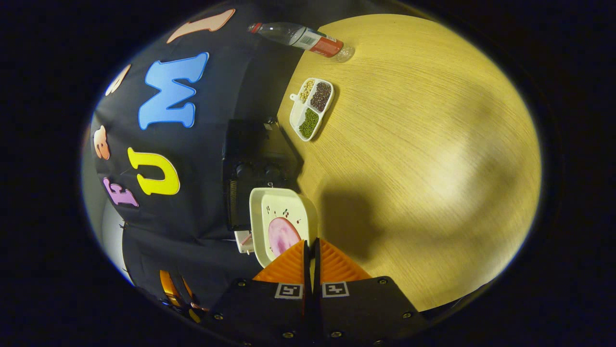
Input: Which one is more distant from the lens: the white square plate at (x=281, y=207) or the oven at (x=255, y=164)? Reply in plain English.
Output: Of the white square plate at (x=281, y=207) and the oven at (x=255, y=164), the camera is farther from the oven.
Input: Which one is more distant from the lens: the point at (x=283, y=204) or the point at (x=228, y=266)? Reply in plain English.
Output: Of the point at (x=283, y=204) and the point at (x=228, y=266), the camera is farther from the point at (x=228, y=266).
Input: Which one is more distant from the lens: the wooden table at (x=418, y=144) or the point at (x=239, y=126)? Reply in plain English.
Output: Of the wooden table at (x=418, y=144) and the point at (x=239, y=126), the camera is farther from the point at (x=239, y=126).
Input: Which one is more distant from the lens: the point at (x=252, y=256) or the point at (x=303, y=193)? Reply in plain English.
Output: Of the point at (x=252, y=256) and the point at (x=303, y=193), the camera is farther from the point at (x=252, y=256).
Input: Which one is more distant from the lens: the point at (x=428, y=135) or the point at (x=243, y=89)? Reply in plain English.
Output: Of the point at (x=428, y=135) and the point at (x=243, y=89), the camera is farther from the point at (x=243, y=89).
